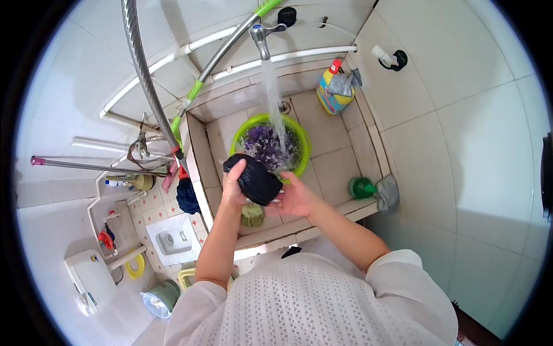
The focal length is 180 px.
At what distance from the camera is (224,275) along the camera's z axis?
0.34 meters

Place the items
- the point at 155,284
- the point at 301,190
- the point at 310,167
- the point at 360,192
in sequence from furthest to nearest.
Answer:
the point at 155,284, the point at 310,167, the point at 360,192, the point at 301,190

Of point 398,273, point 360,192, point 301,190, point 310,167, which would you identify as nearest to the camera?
point 398,273

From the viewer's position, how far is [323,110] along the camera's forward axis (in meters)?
0.74

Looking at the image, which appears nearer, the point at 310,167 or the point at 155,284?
the point at 310,167

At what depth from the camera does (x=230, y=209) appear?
37.5 centimetres

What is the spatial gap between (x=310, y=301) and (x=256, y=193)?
253 millimetres

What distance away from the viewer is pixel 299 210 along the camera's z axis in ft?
1.36

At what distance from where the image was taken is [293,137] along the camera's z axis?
2.030 feet

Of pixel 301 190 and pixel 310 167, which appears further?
pixel 310 167

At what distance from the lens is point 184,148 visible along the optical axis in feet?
1.77

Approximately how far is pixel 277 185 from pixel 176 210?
111.8 centimetres

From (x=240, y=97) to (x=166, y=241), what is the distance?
1.45 m

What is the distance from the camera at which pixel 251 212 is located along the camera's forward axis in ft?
2.28

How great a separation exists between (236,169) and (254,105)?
1.483 ft

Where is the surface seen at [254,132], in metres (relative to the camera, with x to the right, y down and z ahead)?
(-0.115, -0.168, 0.627)

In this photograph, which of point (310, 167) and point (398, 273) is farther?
point (310, 167)

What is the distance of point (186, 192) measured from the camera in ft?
2.80

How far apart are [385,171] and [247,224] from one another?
0.58m

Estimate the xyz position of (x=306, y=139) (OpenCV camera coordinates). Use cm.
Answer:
(7.7, -14.0, 63.5)

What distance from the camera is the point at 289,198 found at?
0.43 m

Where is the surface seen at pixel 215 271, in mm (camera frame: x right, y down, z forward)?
(-152, 201, 322)

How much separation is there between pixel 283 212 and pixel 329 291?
0.24m
